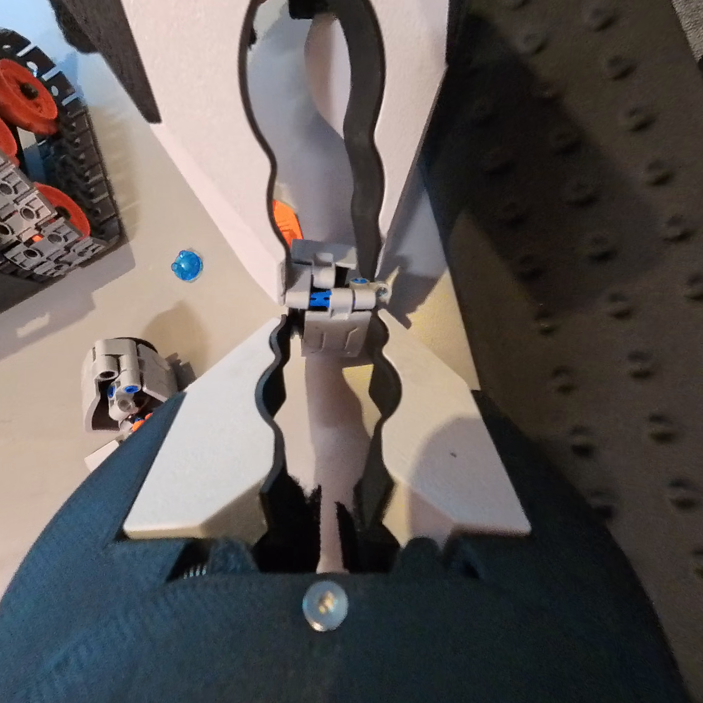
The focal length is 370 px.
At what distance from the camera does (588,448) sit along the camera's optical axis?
0.439 feet

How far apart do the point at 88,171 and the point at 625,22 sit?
26.5 centimetres

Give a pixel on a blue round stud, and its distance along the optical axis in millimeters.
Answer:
[187,267], 185 millimeters

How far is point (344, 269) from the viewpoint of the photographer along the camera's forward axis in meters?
0.134

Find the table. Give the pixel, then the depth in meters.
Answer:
(11, 458), 0.203 meters

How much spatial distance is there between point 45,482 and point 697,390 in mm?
304

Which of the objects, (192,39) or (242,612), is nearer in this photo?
(242,612)

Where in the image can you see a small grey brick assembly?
[329,294]

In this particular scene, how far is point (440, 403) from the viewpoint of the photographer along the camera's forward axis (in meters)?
0.090

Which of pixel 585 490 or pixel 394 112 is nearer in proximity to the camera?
pixel 394 112

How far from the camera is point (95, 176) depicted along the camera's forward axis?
0.671ft

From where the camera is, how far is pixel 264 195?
9.3cm

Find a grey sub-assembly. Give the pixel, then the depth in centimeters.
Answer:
(125,381), 14.3 centimeters

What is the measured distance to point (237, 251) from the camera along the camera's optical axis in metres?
0.106

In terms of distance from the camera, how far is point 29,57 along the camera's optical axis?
0.631 ft

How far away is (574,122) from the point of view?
0.143 m

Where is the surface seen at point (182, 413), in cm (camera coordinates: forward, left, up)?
(8.3, 4.0, -1.5)

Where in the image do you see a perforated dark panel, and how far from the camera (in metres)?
(599, 247), 0.138 metres

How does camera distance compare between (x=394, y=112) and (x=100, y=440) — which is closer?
(x=394, y=112)

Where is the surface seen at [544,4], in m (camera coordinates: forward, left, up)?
(0.148, -0.074, 0.136)

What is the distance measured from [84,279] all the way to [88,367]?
87 mm

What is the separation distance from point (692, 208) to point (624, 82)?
5.3 cm
